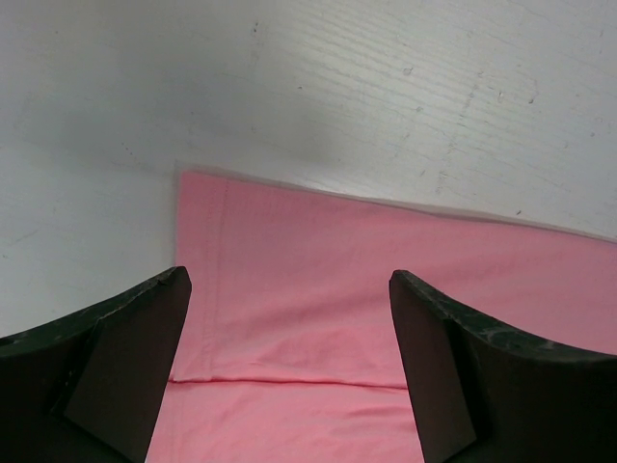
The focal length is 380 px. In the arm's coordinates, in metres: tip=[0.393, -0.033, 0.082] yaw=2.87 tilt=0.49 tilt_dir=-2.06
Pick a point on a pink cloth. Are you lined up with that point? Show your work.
Pink cloth: pixel (318, 289)
Going straight down, the gripper lands at: (279, 219)
Offset right in the image ≈ 0.023 m
Offset up in the image ≈ -0.046 m
Image right, in the arm's axes = (cos(yaw), sin(yaw)) = (cos(2.87), sin(2.87)) = (-0.963, 0.268)
Image up, in the arm's axes = (-sin(yaw), cos(yaw)) = (-0.268, -0.963)
Move = offset right · image right + offset up · image up = 0.023 · (-0.963, 0.268) + (-0.046) · (-0.268, -0.963) = (-0.010, 0.050) m
Goal = tip + move = (0.393, -0.033) + (-0.010, 0.050) = (0.383, 0.017) m
Distance to move = √((-0.010)² + 0.050²) = 0.051 m
Lined up (within 0.02 m)? 0.051 ≥ 0.02, so no
